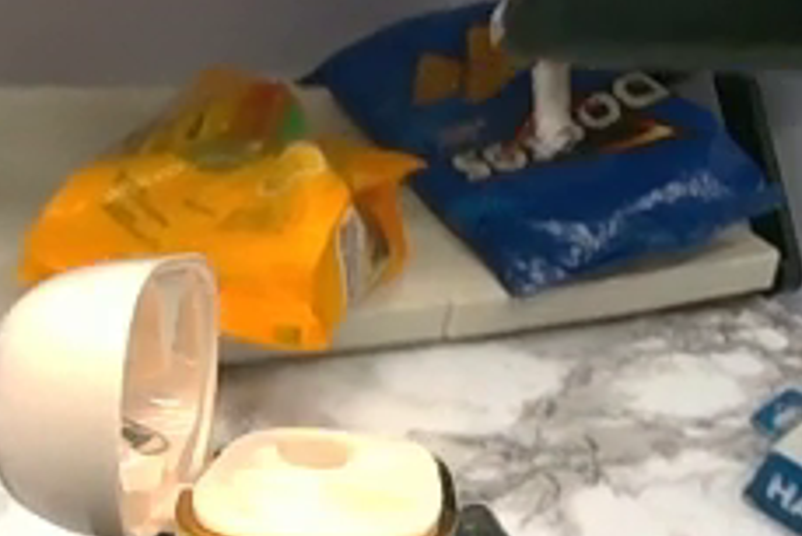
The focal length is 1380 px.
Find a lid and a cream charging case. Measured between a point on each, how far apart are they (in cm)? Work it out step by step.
Lid: at (99, 387), depth ≈ 11.4 cm
Cream charging case: at (309, 534), depth ≈ 10.8 cm
Difference in the image plane ≈ 2.1 cm
Depth difference = 11.4 - 10.8 = 0.6 cm
Straight-line distance = sqrt(difference in the image plane^2 + depth difference^2) = sqrt(2.1^2 + 0.6^2) = 2.2 cm
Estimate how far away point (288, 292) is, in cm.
56.1
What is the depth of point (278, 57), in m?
0.888
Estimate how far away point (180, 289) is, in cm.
13.4
